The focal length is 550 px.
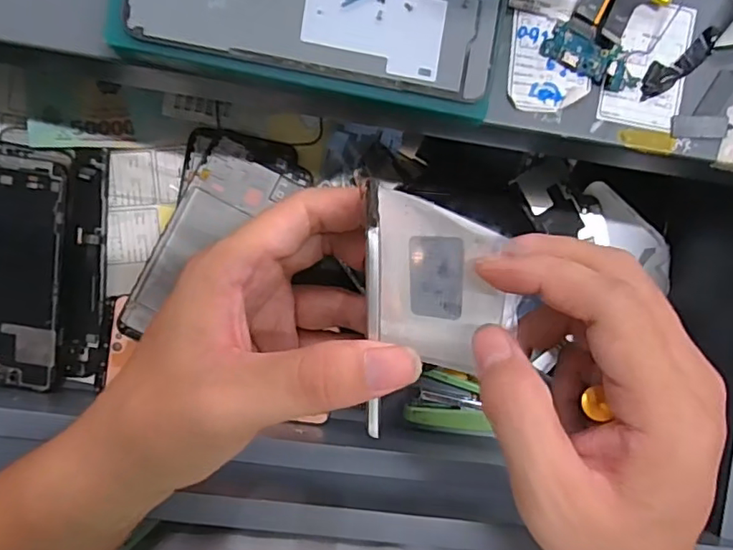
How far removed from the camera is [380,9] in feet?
0.806

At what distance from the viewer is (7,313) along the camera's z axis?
38.5 cm

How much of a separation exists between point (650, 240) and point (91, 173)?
401 millimetres

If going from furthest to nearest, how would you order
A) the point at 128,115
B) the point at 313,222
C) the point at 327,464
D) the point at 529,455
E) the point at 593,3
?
the point at 128,115 > the point at 327,464 > the point at 593,3 > the point at 313,222 > the point at 529,455

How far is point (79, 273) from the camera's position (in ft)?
1.271

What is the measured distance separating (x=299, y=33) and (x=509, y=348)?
158 millimetres

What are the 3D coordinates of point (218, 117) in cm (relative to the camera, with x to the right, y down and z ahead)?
(-10.2, -10.9, 39.8)

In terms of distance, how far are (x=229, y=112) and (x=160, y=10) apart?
6.23 inches

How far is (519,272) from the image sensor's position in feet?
0.666

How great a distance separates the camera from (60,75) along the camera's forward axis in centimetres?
37.9

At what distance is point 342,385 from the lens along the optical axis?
182mm

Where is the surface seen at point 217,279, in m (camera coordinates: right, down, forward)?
(-0.057, 0.002, 0.213)

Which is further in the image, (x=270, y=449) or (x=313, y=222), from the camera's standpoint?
(x=270, y=449)

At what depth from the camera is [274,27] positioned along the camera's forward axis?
243mm

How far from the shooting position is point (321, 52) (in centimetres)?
24.5

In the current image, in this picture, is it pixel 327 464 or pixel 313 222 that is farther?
pixel 327 464

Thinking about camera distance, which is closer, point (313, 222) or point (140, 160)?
point (313, 222)

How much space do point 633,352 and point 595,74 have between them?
0.149 meters

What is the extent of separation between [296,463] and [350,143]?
223mm

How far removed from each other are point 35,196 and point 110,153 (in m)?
0.055

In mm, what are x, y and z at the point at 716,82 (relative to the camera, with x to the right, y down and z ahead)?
(170, -93, 272)

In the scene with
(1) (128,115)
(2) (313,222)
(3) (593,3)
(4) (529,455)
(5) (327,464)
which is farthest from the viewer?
(1) (128,115)

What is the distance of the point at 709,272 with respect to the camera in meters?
0.403
